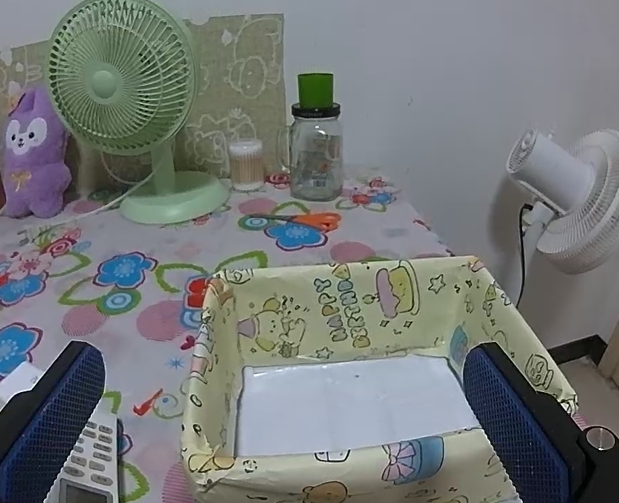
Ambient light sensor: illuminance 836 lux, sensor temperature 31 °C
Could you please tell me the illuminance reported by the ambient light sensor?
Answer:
The ambient light sensor reports an illuminance of 836 lux.
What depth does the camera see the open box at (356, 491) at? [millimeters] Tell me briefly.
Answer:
The depth is 168 mm.
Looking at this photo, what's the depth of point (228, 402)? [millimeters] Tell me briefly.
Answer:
About 256 mm from the camera.
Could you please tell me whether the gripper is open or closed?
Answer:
The gripper is open.
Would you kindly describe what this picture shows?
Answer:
A robot gripper's two dark fingers frame a table with a floral cloth, holding a yellow patterned open box, a green fan, a purple plush toy, a glass jar and scissors, with a white fan off to the right.
